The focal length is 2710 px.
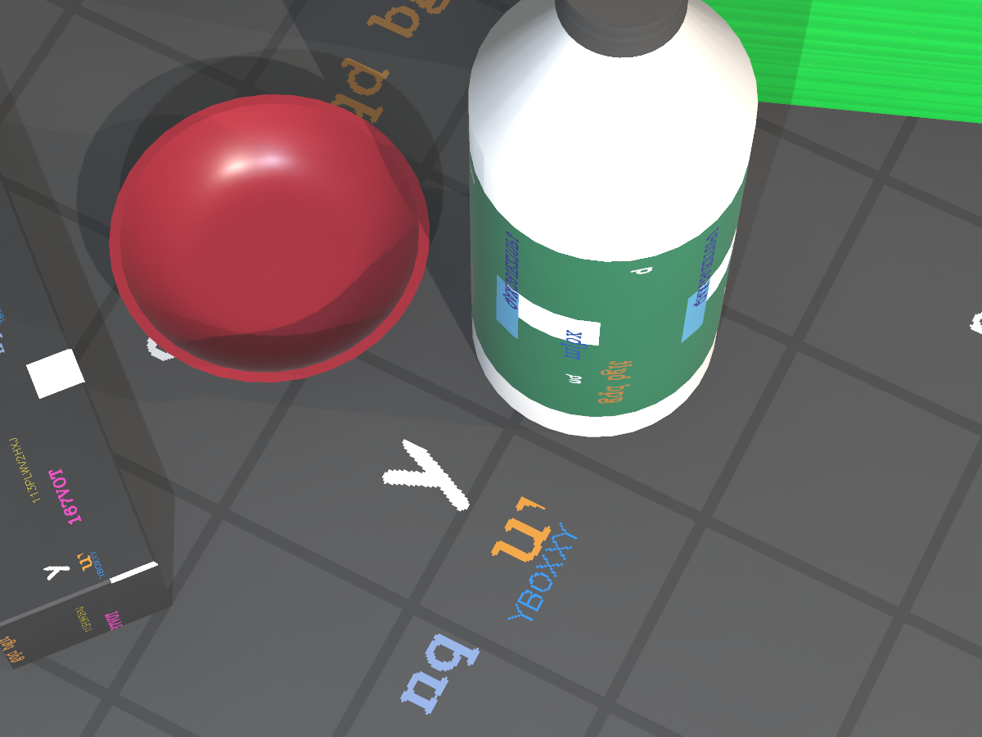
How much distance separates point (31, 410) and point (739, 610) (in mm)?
198

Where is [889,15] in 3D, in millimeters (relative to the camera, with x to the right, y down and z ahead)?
(110, -97, 749)

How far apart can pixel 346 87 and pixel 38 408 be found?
0.478 feet

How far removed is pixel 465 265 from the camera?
2.559 ft

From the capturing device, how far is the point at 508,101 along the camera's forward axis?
63.5 centimetres

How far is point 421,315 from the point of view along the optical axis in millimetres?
774

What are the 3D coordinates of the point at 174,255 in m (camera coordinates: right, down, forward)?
(-0.090, -0.032, 0.774)

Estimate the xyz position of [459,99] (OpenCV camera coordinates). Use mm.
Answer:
(-9, -79, 802)

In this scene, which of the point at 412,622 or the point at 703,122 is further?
the point at 412,622

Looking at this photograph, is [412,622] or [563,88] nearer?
[563,88]

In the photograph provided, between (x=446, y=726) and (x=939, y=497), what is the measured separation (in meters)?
0.151

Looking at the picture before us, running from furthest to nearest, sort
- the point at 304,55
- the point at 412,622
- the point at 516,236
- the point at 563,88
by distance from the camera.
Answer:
the point at 304,55, the point at 412,622, the point at 516,236, the point at 563,88

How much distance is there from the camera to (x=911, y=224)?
2.576ft

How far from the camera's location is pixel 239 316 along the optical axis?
0.769 meters

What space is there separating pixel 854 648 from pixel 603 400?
0.314ft

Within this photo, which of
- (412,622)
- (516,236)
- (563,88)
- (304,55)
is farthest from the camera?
(304,55)

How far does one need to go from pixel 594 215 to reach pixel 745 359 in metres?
0.144

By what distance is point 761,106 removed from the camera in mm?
801

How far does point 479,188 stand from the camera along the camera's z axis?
2.188 ft

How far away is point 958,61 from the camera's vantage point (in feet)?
2.519

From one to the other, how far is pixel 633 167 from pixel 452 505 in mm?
155

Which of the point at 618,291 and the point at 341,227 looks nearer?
the point at 618,291

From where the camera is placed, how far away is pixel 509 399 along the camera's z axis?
759 millimetres
